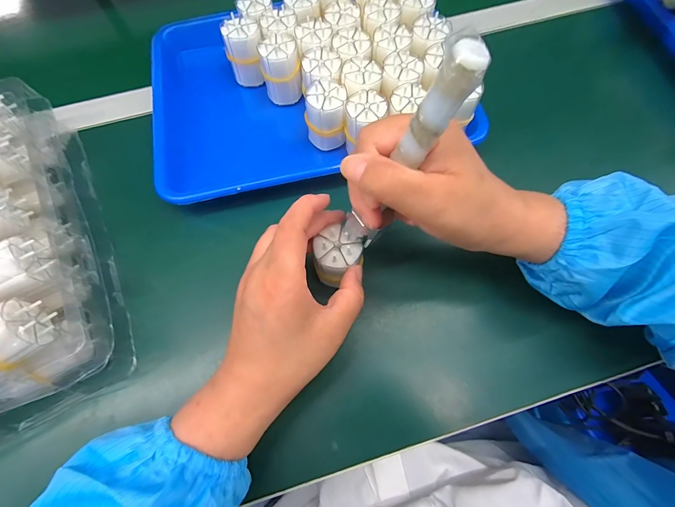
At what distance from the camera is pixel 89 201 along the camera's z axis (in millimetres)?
326

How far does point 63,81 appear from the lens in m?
1.40

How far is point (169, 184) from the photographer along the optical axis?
30.5cm

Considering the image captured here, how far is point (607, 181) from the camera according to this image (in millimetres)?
215

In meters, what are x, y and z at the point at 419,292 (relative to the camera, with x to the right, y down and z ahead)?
(0.077, 0.036, 0.301)

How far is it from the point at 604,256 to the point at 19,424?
17.19 inches

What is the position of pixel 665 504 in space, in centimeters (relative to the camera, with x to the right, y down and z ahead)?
(18.4, 14.1, 17.9)

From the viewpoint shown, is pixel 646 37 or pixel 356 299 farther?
pixel 646 37

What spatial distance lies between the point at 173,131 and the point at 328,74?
0.565ft

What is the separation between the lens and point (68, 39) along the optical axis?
1.31 meters

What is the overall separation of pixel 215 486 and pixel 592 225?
27.9cm

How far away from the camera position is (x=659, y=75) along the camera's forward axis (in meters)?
0.39

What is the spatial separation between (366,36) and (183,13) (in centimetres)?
131.4

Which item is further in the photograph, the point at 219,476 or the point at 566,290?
the point at 566,290

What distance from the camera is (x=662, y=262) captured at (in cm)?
20.0

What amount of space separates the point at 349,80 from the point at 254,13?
0.14 meters

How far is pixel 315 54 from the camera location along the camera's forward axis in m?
0.31

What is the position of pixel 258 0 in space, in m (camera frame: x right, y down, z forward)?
(-0.084, -0.270, 0.341)

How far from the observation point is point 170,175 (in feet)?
1.01

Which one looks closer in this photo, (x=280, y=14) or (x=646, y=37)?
(x=280, y=14)

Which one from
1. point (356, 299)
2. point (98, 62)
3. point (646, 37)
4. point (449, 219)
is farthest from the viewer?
point (98, 62)

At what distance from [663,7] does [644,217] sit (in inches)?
15.26

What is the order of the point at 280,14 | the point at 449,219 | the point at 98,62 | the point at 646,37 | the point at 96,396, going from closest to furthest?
1. the point at 449,219
2. the point at 96,396
3. the point at 280,14
4. the point at 646,37
5. the point at 98,62
